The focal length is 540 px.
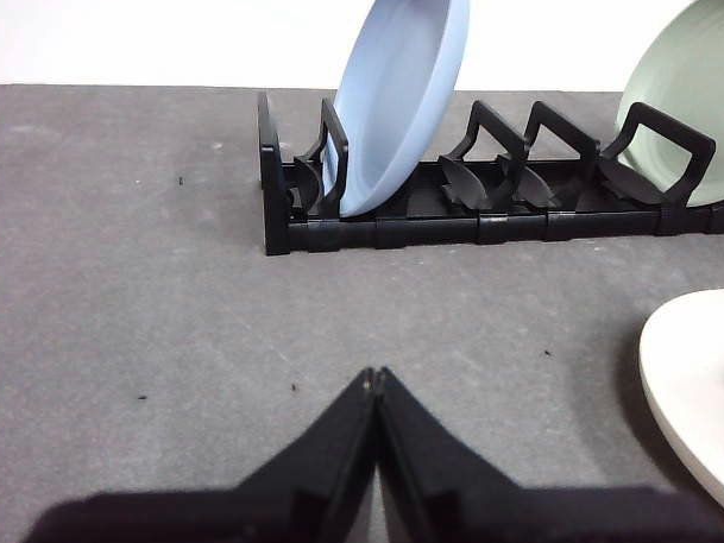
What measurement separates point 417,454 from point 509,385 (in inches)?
8.50

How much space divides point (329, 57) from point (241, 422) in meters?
0.568

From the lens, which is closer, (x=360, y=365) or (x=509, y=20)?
(x=360, y=365)

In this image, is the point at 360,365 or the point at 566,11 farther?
the point at 566,11

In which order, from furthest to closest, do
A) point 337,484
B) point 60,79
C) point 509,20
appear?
point 509,20, point 60,79, point 337,484

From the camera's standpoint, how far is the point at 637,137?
19.97 inches

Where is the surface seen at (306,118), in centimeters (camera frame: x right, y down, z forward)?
(-6.3, -17.4, 61.7)

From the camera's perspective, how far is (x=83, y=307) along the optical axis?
0.320 m

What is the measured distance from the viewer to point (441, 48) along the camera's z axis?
29.2 cm

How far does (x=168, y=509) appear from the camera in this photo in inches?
2.16

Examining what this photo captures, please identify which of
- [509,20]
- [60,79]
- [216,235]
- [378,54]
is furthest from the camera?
[509,20]

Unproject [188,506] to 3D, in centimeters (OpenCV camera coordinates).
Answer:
(-1.8, 2.4, 5.5)

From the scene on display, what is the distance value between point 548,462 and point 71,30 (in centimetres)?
68.0

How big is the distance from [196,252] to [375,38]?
8.93 inches

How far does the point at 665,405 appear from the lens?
25.3 centimetres

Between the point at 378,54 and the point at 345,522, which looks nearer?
the point at 345,522

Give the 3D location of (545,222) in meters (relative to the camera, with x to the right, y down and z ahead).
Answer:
(0.141, -0.037, 0.412)

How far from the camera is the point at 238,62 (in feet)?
2.257

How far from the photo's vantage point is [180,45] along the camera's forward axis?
66.5 cm

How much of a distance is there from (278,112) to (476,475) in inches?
23.46

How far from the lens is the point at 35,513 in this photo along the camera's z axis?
21.6 cm

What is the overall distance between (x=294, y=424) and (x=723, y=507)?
19.7cm

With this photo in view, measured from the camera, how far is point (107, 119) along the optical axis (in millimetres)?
570
